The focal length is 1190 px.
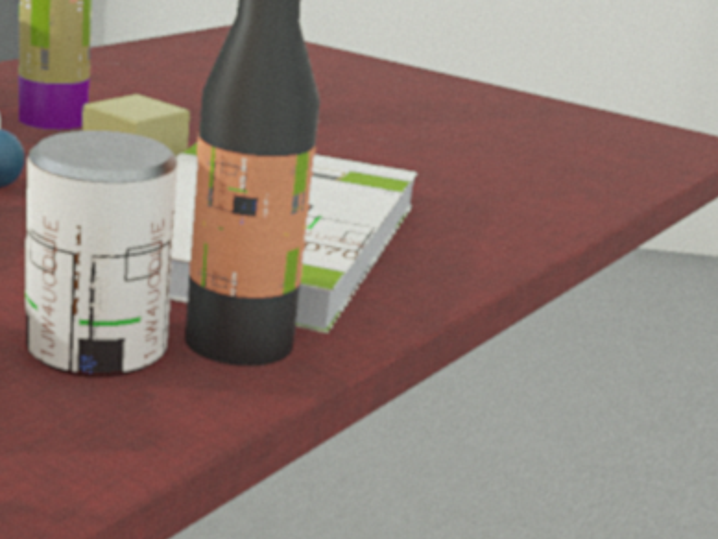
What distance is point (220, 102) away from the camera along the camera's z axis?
577mm

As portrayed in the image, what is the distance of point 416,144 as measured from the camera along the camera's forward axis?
105.4 centimetres

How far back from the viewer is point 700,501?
2.293m

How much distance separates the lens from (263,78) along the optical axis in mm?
571

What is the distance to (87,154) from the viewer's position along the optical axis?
571 millimetres

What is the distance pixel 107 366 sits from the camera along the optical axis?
586mm

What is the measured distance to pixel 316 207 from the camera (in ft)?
2.594

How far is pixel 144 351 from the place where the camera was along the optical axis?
0.597 meters

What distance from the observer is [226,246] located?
0.600m
